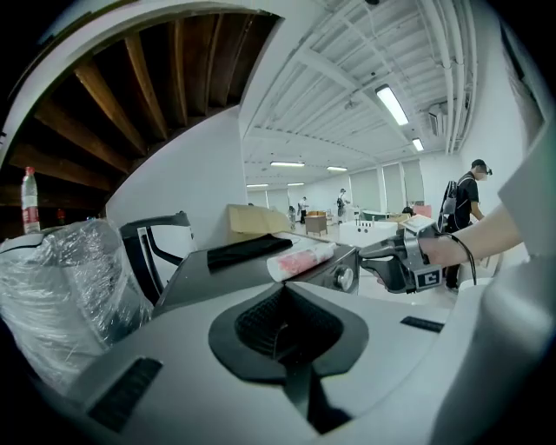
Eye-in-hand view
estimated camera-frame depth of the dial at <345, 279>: 1.1 feet
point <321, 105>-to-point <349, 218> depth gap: 12.6 feet
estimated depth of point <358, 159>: 14.2 feet
